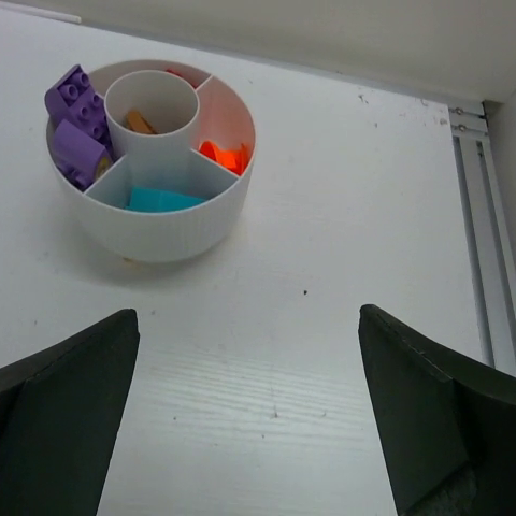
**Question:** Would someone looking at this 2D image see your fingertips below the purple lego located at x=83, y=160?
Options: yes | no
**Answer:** yes

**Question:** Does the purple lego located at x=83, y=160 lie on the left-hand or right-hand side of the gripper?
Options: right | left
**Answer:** left

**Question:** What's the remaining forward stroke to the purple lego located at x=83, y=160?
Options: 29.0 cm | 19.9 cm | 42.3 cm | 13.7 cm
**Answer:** 13.7 cm

